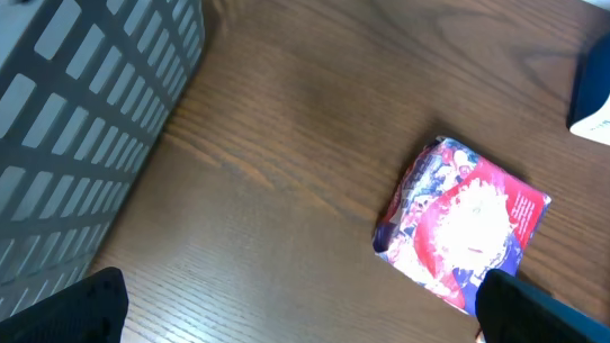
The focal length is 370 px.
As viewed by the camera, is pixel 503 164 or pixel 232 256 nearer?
pixel 232 256

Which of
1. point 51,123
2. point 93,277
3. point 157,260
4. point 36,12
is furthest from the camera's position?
point 157,260

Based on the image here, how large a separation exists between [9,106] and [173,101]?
198mm

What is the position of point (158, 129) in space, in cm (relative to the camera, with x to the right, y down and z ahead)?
(-13.3, -3.8, 32.6)

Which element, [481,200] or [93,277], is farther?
[481,200]

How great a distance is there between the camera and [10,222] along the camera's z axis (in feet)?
0.563

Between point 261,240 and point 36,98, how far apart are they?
0.832 feet

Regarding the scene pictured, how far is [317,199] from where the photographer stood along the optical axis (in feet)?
1.254

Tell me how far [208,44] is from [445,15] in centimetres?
27.5

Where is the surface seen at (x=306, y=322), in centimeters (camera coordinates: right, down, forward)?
(0.1, 14.9, 36.6)

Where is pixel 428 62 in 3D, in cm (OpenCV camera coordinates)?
(14.0, -12.4, 41.3)

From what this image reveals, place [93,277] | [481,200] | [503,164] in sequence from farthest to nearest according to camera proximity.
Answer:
[503,164], [481,200], [93,277]

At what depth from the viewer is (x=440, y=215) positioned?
32.6 cm

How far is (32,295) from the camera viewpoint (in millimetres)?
228

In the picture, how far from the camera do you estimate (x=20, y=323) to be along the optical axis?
0.064 m

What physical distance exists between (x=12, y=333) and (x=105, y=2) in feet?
0.509

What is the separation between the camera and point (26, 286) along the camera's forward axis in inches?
8.49

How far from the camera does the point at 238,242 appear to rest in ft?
1.214

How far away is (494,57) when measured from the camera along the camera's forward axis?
0.420 meters

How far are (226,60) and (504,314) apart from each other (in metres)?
0.370

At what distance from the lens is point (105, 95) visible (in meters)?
0.202

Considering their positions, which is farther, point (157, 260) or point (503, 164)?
point (503, 164)

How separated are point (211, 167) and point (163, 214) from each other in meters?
0.066
